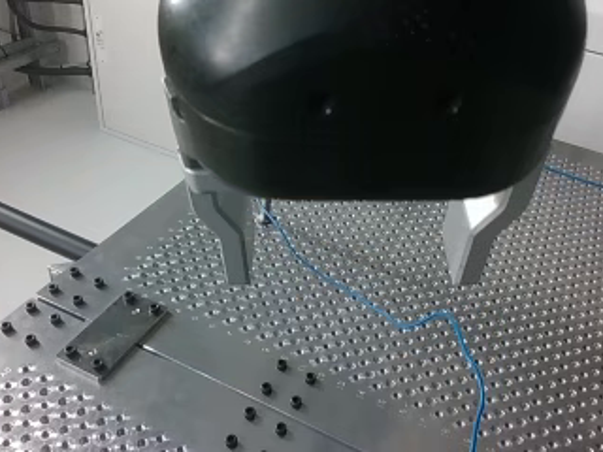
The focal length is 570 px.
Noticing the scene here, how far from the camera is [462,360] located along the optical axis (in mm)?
566

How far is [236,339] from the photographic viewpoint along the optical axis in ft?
1.82

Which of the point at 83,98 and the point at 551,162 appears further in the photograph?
the point at 83,98

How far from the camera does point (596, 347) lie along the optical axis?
0.60 metres

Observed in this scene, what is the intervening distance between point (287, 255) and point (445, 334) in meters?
0.20

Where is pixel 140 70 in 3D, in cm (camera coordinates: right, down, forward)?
(-51.8, -50.0, 187.4)

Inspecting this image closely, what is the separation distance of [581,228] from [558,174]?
0.14 meters

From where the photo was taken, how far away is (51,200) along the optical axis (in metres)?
1.77

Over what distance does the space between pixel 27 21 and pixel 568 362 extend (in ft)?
7.33

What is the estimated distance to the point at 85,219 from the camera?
171.7cm

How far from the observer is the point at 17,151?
1.96 meters

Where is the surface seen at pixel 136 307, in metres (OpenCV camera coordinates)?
(-0.163, 0.081, 0.567)

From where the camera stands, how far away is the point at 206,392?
0.50 m

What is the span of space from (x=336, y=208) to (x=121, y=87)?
143.5 cm

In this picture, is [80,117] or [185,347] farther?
[80,117]

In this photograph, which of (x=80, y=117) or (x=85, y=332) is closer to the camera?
(x=85, y=332)

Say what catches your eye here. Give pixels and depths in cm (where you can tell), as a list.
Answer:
- blue cable (370, 302)
- table (602, 311): 64.7 cm

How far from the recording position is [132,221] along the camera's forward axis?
26.82 inches
